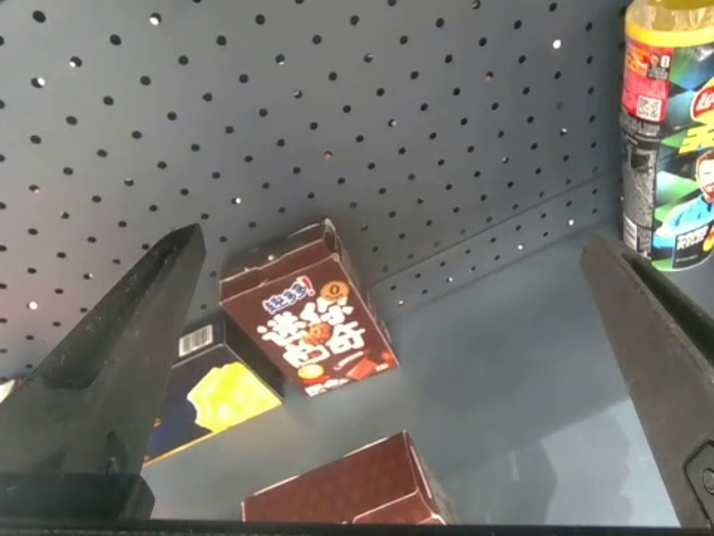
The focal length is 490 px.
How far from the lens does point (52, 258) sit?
0.339 meters

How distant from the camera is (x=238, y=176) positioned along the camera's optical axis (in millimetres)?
340

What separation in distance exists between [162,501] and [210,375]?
0.127 meters

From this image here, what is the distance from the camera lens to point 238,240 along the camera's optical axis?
376 mm

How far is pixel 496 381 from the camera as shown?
0.399 meters

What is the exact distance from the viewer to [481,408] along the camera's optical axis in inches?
15.29

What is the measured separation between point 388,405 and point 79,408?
36.4 cm

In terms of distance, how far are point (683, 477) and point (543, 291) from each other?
371 mm

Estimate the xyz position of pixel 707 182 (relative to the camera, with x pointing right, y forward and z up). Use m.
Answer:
(0.249, 0.346, 0.061)

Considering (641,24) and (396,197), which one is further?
(396,197)

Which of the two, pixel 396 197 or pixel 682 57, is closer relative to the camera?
pixel 682 57

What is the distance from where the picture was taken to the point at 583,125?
1.269 ft

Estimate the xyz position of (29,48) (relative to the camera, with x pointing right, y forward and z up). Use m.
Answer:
(-0.173, 0.256, 0.116)

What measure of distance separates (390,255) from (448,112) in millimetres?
130

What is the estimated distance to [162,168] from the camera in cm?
32.0

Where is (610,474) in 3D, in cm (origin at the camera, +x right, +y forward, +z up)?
(17.2, 32.7, -13.9)

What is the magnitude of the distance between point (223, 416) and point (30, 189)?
0.244 m

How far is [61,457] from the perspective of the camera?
6.6 cm

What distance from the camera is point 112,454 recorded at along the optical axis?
7.9 centimetres

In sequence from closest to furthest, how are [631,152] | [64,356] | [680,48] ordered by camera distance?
[64,356]
[680,48]
[631,152]

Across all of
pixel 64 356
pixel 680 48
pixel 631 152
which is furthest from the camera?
pixel 631 152

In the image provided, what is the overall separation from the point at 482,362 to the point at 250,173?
9.61 inches

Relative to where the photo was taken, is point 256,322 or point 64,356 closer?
point 64,356
